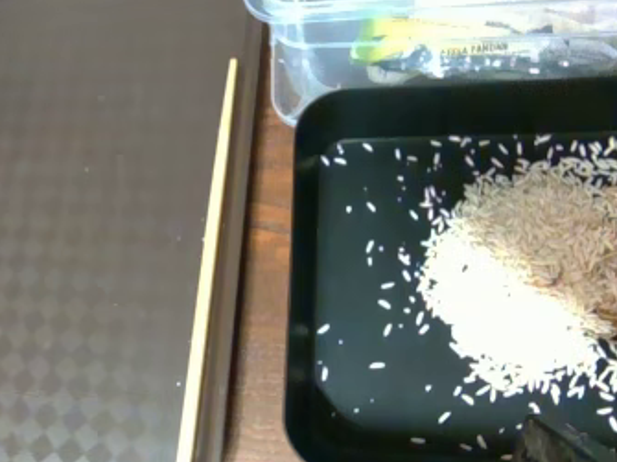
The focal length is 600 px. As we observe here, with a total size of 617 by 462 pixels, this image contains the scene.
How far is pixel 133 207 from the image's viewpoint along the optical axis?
344 mm

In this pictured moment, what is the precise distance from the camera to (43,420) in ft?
1.030

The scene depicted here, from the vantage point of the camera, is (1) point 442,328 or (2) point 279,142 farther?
(2) point 279,142

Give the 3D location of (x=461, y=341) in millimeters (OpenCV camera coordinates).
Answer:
(73, 55, 309)

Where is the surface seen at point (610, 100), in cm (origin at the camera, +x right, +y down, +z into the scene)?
(14.2, -6.2, 31.4)

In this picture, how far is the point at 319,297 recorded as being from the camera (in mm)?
321

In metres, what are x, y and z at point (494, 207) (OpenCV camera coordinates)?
(0.093, -0.012, 0.326)

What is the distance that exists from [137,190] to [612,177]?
0.252 m

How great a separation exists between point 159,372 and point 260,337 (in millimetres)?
59

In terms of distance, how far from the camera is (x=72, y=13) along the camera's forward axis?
388 mm

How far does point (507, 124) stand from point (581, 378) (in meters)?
0.130

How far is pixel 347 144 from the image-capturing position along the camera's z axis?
34.3 centimetres

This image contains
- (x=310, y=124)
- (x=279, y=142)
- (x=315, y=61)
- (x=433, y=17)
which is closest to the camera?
(x=433, y=17)

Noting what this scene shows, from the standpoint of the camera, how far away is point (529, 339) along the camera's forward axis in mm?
306

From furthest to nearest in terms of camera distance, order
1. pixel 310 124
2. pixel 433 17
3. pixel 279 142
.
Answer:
pixel 279 142 → pixel 310 124 → pixel 433 17

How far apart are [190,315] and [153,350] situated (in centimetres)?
2.8

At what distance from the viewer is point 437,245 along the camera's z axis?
0.323 meters

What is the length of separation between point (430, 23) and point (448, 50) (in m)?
0.027

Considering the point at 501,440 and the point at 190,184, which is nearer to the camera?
the point at 501,440

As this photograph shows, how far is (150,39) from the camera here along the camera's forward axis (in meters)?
0.376

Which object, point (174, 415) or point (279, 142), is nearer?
point (174, 415)

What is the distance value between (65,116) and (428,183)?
0.225 m

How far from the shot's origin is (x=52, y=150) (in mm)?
360
